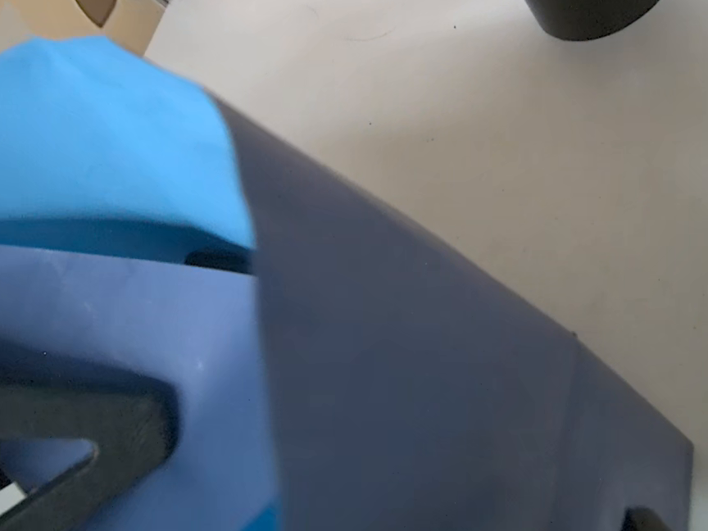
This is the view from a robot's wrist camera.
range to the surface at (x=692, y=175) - 0.205 m
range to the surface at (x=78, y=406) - 0.140 m
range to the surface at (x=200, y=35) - 0.603 m
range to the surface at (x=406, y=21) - 0.375 m
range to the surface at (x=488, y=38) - 0.314 m
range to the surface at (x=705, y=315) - 0.186 m
